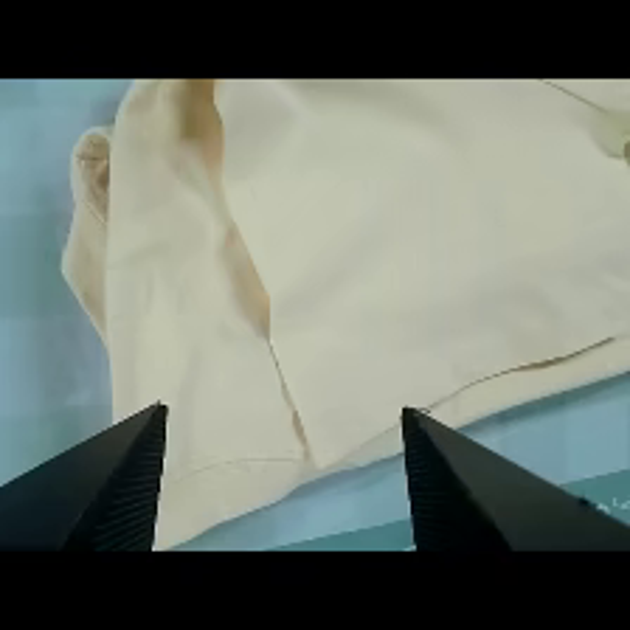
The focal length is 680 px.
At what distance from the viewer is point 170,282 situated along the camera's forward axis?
0.275 metres

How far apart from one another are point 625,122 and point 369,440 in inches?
7.83

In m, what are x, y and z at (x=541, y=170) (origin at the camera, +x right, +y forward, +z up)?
(0.117, 0.319, 0.074)

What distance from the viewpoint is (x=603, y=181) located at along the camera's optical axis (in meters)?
0.330

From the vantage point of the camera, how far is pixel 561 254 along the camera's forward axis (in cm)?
32.8

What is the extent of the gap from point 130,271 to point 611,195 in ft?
0.766

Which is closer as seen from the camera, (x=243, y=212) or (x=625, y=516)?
(x=243, y=212)

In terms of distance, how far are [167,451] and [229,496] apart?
0.114ft

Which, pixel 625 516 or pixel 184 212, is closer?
pixel 184 212

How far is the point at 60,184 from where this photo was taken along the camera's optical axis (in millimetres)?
259

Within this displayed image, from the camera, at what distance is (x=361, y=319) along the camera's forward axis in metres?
0.301

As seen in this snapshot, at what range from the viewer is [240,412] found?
290 millimetres

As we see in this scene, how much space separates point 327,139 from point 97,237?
0.104m

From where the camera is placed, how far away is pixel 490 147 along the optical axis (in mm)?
310

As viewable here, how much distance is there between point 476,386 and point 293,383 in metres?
0.092

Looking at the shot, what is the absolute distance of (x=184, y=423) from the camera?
28.3 cm

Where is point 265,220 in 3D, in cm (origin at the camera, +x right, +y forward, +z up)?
(-1.2, 28.4, 4.4)

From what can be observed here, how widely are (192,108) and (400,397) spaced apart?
0.156m

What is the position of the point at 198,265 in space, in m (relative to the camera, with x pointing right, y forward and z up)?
(-0.039, 0.278, 0.025)

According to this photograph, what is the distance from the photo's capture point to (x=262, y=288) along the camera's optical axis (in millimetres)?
286
